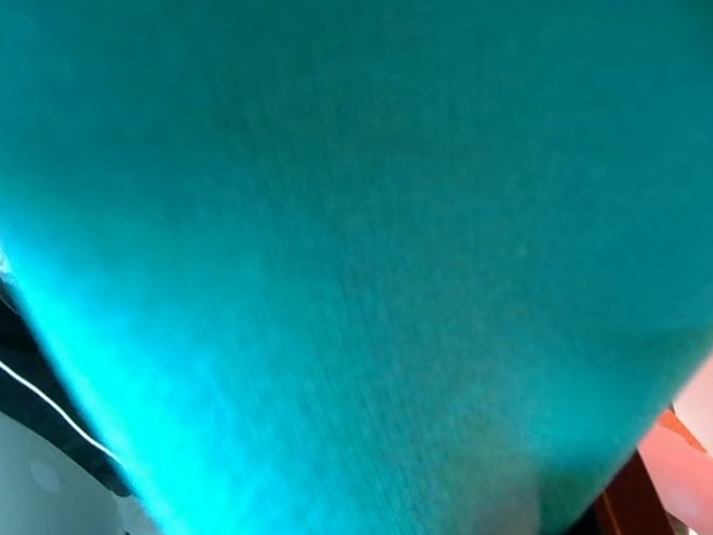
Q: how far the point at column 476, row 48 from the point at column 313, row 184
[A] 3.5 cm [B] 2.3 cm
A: [B] 2.3 cm
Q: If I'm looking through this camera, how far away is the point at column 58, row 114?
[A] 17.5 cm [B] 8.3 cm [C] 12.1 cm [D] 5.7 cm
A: [D] 5.7 cm
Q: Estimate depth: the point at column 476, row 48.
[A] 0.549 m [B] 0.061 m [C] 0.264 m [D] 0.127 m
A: [B] 0.061 m
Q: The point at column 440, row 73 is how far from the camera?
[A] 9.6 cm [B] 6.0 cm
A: [B] 6.0 cm
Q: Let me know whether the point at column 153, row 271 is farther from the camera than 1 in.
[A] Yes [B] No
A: [A] Yes
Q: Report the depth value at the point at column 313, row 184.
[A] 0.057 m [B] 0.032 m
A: [A] 0.057 m
